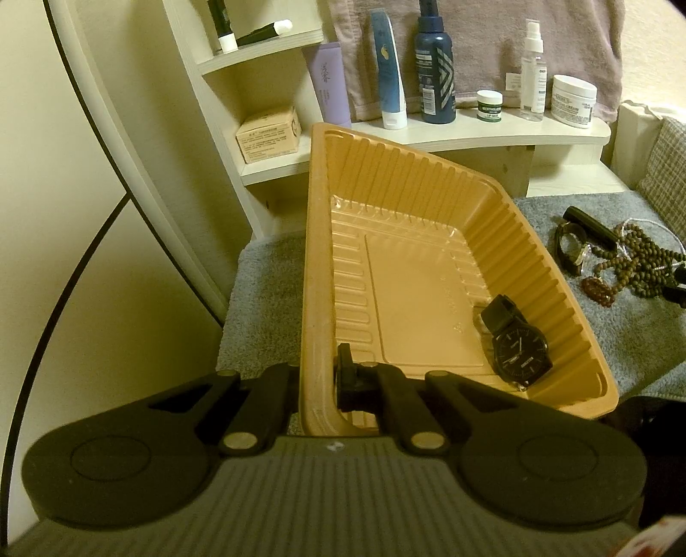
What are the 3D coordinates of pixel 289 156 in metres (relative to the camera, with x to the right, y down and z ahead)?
(-0.049, -0.129, 0.332)

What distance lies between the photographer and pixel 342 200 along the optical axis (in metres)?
0.301

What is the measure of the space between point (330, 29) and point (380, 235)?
0.246m

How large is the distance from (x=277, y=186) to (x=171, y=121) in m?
0.179

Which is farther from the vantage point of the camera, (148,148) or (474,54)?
(148,148)

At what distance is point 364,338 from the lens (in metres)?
0.201

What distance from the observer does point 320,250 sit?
0.500ft

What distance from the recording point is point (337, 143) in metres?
0.272

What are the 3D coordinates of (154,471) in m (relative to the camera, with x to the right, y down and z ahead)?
(-0.034, 0.037, 0.044)

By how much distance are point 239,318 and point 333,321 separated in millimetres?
215

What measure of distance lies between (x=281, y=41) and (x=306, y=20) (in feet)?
0.326

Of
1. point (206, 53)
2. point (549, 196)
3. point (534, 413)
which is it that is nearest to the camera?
point (534, 413)

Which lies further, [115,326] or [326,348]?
[115,326]

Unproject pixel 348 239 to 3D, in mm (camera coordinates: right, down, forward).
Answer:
(12, -28, 264)

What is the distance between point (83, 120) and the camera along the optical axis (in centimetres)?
26.7

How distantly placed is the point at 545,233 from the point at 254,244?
354 mm

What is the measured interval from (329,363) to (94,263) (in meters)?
0.339

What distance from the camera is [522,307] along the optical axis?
0.232 m

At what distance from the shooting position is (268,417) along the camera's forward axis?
0.219ft

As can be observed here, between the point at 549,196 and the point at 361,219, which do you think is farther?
the point at 549,196

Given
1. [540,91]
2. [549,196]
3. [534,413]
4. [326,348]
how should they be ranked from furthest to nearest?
[549,196], [540,91], [326,348], [534,413]

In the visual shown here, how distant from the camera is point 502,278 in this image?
0.263 m

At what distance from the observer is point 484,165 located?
0.391 meters
